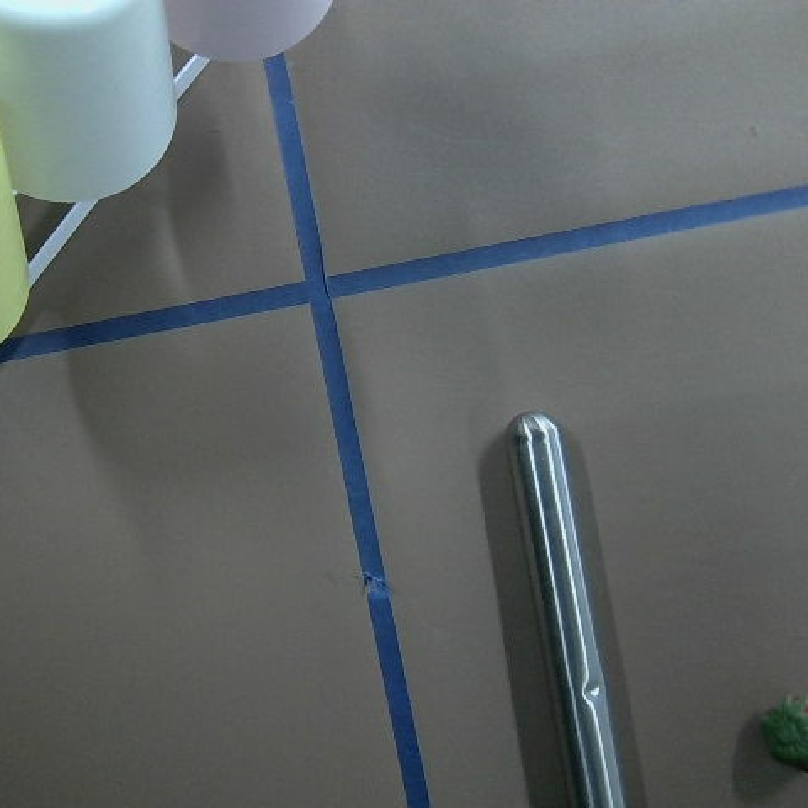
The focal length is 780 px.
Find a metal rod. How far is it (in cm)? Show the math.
Pixel: (539, 462)
Opposite edges: (545, 615), (590, 607)
Size in pixels = √((590 - 545)² + (615 - 607)²) = 46 px
Actual size ≈ 1.9 cm
Distance = focal length · actual size / size in pixels = 780 · 1.9 / 46 = 32.2 cm
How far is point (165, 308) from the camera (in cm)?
34.6
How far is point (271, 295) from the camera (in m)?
0.347
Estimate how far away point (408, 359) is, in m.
0.347
